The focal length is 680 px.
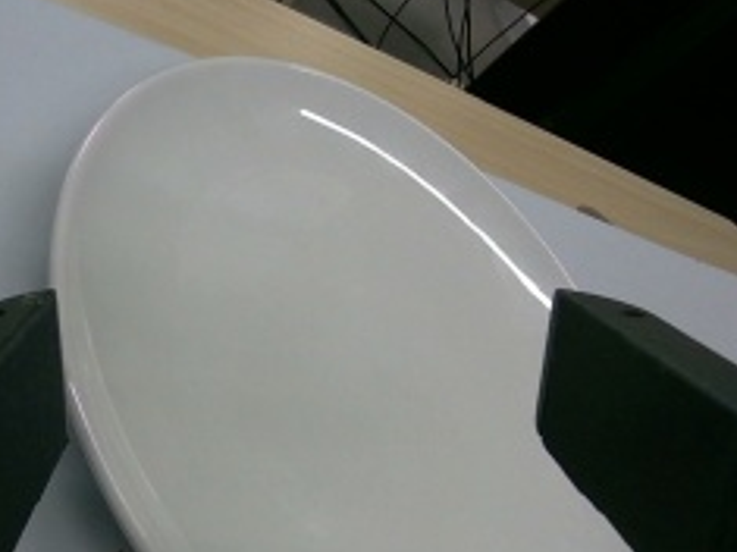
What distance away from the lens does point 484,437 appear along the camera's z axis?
0.242m

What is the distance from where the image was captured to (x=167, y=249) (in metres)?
0.192

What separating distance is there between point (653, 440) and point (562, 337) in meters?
0.022

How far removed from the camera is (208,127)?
0.736 feet

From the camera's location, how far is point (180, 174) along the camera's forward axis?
0.208 metres

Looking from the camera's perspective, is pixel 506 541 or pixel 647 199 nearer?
pixel 506 541

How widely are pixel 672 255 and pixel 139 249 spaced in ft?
1.087

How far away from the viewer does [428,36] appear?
1832mm

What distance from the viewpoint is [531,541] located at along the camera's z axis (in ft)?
0.758

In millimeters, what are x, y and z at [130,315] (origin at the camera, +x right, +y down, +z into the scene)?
(-63, 10, 172)

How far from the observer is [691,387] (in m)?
0.081

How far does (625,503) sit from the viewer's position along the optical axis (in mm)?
92

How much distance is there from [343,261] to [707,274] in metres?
0.284

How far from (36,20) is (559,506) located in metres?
0.241

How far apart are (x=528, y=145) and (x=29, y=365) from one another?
1.356ft

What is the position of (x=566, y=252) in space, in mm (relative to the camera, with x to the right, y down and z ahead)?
(91, -11, 344)

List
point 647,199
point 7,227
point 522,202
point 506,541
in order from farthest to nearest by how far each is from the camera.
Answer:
point 647,199, point 522,202, point 506,541, point 7,227

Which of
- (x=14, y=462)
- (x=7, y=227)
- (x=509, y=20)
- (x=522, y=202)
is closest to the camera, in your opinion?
(x=14, y=462)

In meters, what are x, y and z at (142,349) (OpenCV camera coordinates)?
(-0.058, 0.019, 0.169)

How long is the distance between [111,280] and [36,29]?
93 millimetres

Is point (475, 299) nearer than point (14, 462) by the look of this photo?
No

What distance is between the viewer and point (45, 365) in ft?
0.275

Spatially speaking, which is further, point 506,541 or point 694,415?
point 506,541
